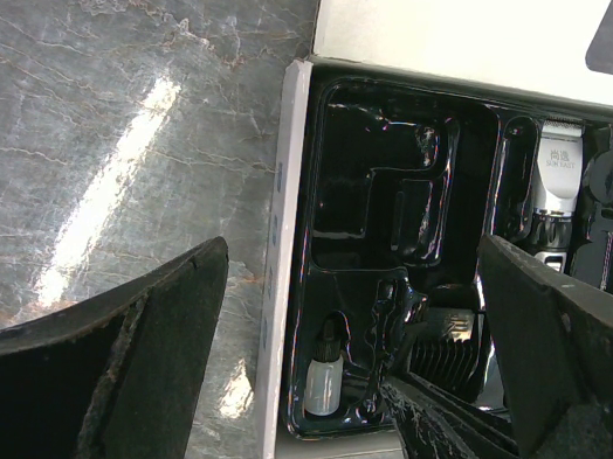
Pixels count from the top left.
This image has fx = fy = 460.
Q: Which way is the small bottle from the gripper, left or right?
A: Left
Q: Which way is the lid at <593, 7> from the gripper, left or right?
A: Right
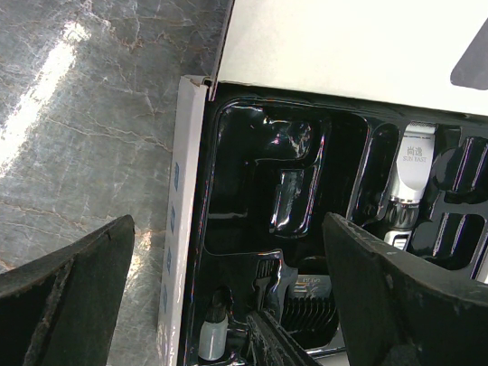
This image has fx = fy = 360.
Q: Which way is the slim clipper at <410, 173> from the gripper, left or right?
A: Right
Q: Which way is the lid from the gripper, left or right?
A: Right
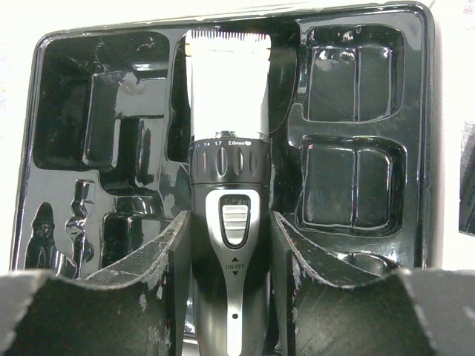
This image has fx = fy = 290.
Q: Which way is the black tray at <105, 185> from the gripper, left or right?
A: Left
